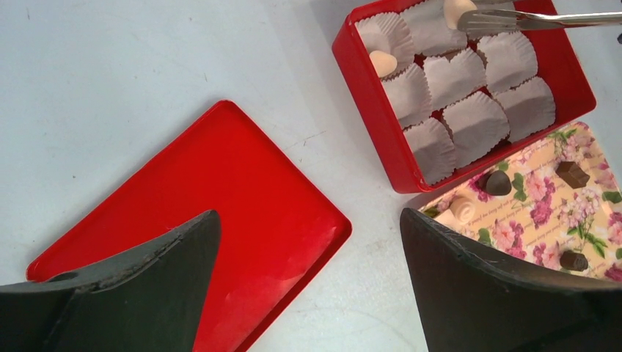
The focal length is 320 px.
### Find any tray and give the pixel.
(535, 191)

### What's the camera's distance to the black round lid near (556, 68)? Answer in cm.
I don't see a black round lid.

### Find the depth of the spot at (466, 291). Answer in cm.
around 8.6 cm

### Roughly how far is the spot at (122, 290) from the spot at (194, 185) in the actual scene? Answer in cm.
around 26.4 cm

### How far from the camera would you say the red lid near (220, 198) is? Answer in cm.
around 32.8 cm

